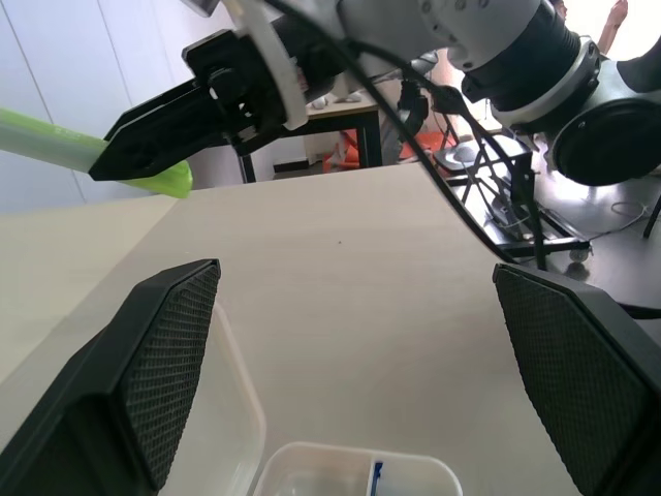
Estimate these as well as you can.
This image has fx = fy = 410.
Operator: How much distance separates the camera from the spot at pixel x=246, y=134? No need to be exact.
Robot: 21 centimeters.
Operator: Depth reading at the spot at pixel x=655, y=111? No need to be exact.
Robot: 22 centimeters.
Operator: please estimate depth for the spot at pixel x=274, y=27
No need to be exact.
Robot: 19 centimeters.
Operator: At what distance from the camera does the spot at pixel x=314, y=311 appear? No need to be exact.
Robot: 33 centimeters.
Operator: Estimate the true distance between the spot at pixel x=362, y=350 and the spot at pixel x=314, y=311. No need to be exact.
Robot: 6 centimeters.
